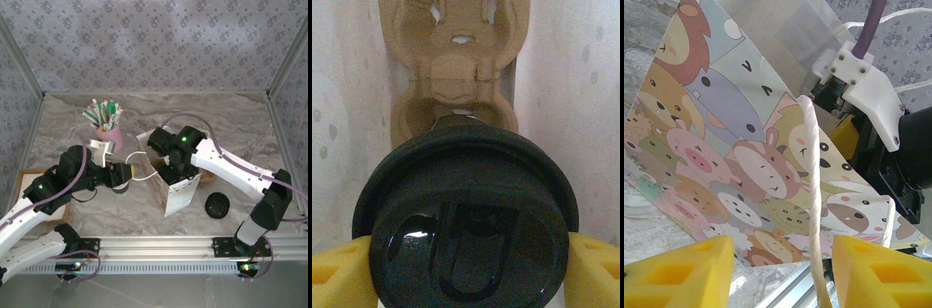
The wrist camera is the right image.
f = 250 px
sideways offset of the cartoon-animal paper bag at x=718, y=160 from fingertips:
left: 0.05 metres
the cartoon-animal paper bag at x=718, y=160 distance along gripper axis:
0.10 metres
